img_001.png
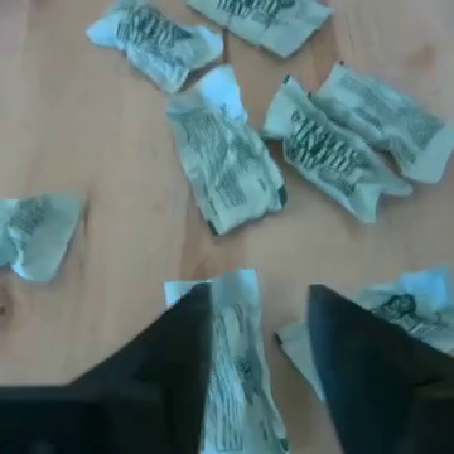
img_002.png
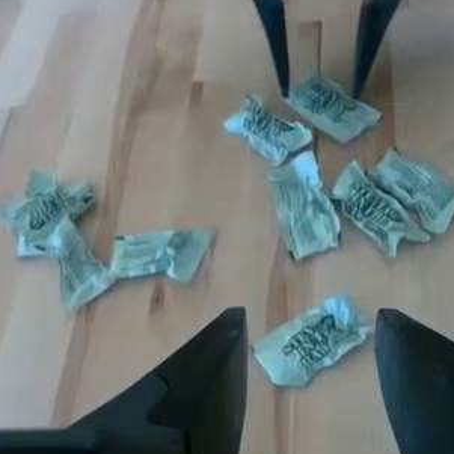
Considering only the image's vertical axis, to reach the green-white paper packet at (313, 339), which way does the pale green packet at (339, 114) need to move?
down

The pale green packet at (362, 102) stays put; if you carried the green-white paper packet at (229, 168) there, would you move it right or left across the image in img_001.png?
right

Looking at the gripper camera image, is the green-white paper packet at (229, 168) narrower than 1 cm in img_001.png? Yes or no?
no

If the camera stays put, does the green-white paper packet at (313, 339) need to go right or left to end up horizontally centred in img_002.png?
left

